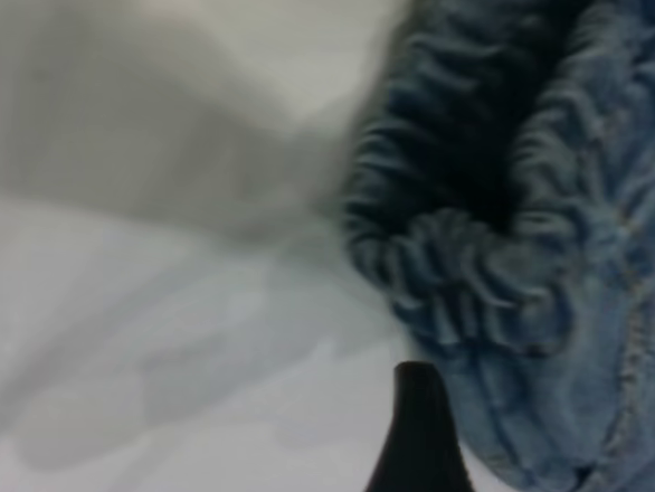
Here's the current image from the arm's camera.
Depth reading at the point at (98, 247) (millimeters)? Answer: About 119 mm.
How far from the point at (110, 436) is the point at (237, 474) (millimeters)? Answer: That's roughly 37 mm.
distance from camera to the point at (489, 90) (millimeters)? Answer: Depth: 139 mm.
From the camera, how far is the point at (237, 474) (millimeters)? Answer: Somewhere near 162 mm.
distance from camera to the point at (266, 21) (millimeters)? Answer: The point at (266, 21) sits about 118 mm away.
